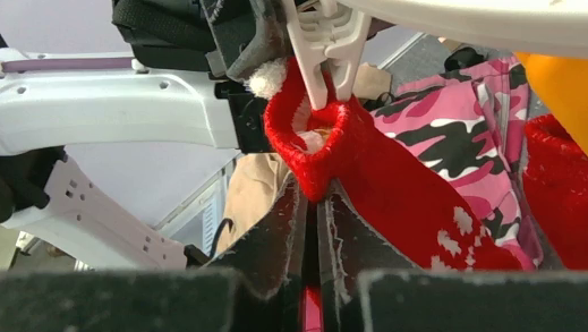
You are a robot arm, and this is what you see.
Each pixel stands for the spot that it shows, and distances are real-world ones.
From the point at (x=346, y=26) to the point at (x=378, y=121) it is 17.8 inches.
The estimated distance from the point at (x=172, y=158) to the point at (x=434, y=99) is 20.1 inches.
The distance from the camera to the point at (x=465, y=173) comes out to 18.6 inches.
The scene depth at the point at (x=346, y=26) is 5.3 inches.
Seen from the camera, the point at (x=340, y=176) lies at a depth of 5.2 inches.
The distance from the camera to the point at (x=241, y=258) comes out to 3.3 inches.
